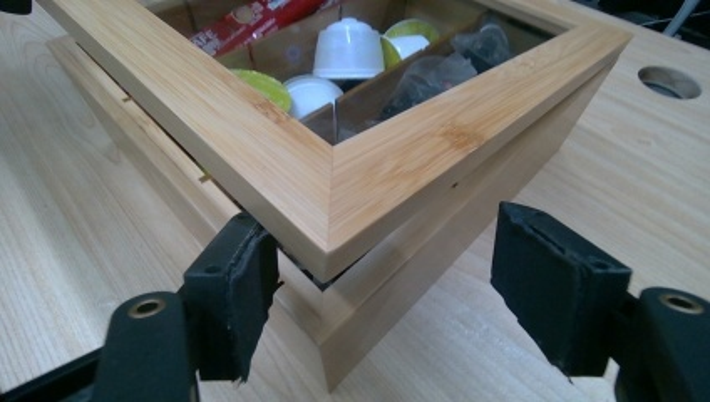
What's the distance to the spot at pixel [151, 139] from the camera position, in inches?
Approx. 5.8 in
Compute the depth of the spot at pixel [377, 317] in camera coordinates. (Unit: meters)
Approx. 0.144 m
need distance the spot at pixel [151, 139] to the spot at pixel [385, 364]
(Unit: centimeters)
Approx. 14.3 cm
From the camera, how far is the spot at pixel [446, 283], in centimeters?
Approx. 19.8 cm
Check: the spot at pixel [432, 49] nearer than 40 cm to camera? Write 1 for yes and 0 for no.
1
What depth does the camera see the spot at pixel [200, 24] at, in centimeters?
Approx. 24.1 cm
